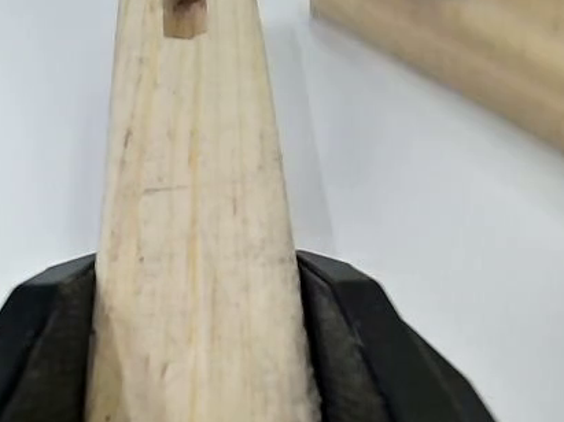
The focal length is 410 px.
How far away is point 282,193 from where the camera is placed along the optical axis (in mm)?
93

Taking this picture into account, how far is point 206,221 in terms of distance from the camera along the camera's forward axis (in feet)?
0.286

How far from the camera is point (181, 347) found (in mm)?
70

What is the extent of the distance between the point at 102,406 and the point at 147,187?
47 millimetres

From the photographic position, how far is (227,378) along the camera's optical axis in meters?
0.068

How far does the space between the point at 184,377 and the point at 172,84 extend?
2.98 inches

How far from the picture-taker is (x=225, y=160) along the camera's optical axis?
0.097 m

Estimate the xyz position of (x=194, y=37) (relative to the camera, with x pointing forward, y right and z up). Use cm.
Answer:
(12.1, -2.5, 4.8)

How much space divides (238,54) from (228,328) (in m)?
0.077

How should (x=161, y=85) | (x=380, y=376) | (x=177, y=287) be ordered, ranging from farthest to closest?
(x=161, y=85), (x=177, y=287), (x=380, y=376)

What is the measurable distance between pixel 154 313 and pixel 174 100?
57 mm

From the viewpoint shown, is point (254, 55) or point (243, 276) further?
point (254, 55)

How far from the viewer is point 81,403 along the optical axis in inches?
2.53

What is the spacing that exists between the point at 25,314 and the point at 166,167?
1.83 inches

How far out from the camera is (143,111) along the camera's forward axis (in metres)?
0.104

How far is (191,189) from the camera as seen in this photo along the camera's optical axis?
0.301 feet

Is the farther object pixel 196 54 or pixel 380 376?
pixel 196 54

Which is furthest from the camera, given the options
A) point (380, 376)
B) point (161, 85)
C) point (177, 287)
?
point (161, 85)

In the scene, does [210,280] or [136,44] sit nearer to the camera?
[210,280]

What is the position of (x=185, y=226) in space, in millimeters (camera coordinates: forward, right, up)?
(86, -20, -3)

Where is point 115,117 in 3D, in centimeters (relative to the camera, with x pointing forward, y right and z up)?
(10.3, -4.2, 2.4)

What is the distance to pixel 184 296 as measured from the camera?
3.00 inches
